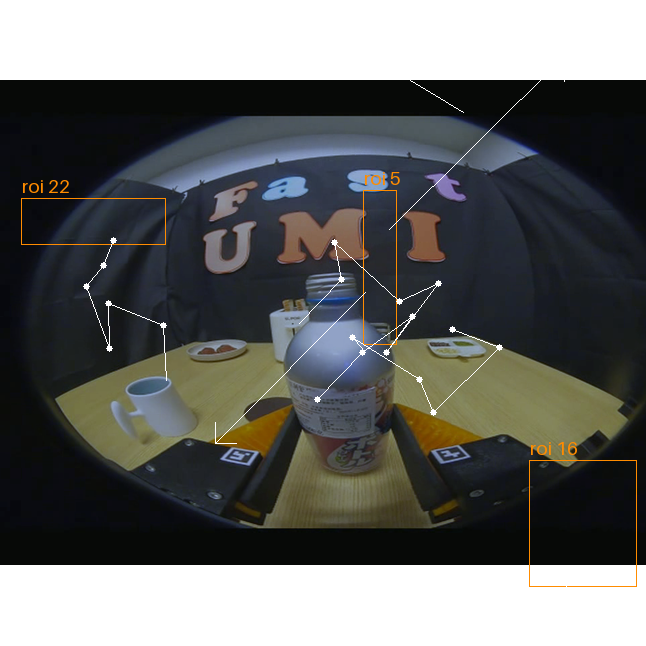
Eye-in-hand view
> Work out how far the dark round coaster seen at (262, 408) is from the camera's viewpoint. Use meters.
approx. 0.306 m
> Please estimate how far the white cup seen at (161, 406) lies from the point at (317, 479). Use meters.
approx. 0.193 m
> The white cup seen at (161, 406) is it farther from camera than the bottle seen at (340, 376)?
yep
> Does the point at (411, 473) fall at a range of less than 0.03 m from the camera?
nope
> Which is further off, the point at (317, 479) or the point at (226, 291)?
the point at (226, 291)
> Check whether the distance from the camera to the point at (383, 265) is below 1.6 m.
yep
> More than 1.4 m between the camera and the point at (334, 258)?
nope
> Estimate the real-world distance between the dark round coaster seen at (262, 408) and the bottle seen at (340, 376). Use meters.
approx. 0.258 m
